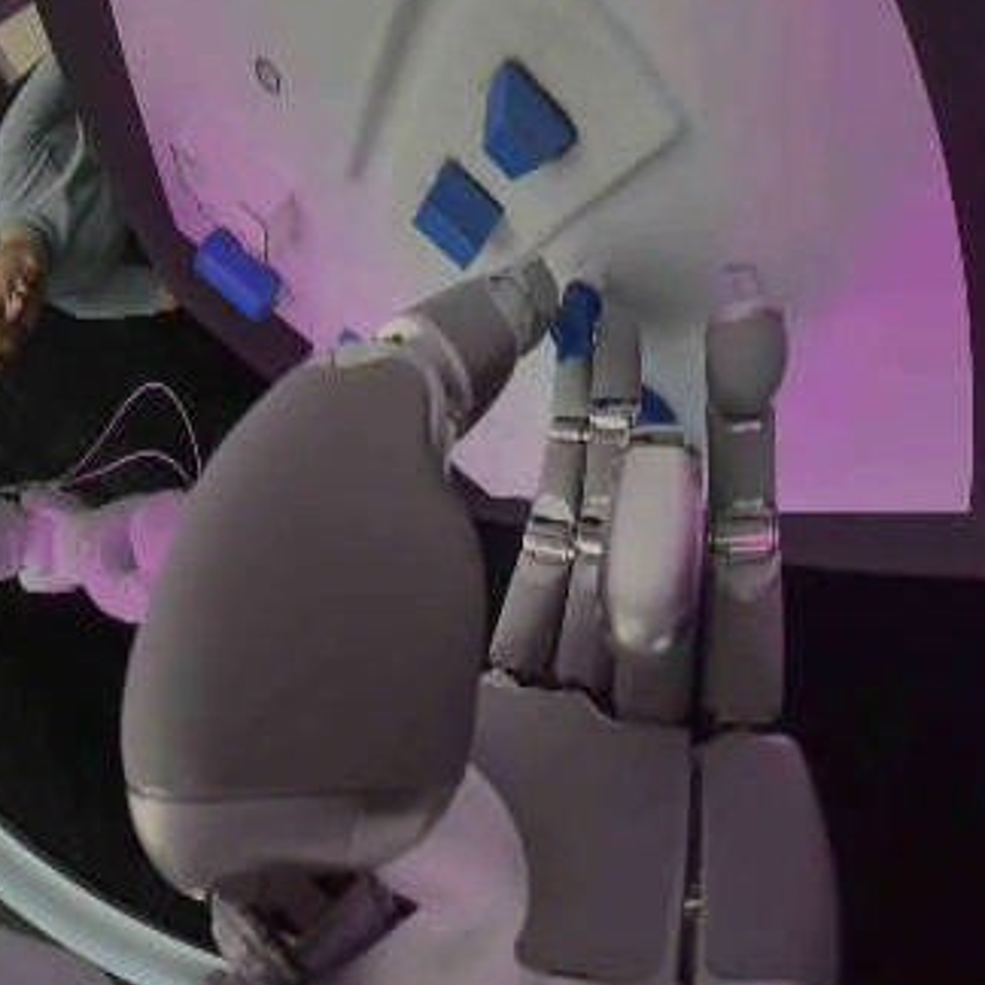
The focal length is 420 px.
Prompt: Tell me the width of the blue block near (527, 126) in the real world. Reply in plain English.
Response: The breadth of the blue block near (527, 126) is about 0.7 in.

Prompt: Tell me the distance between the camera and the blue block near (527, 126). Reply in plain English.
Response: The estimated depth of the blue block near (527, 126) from the camera is 3.2 in.

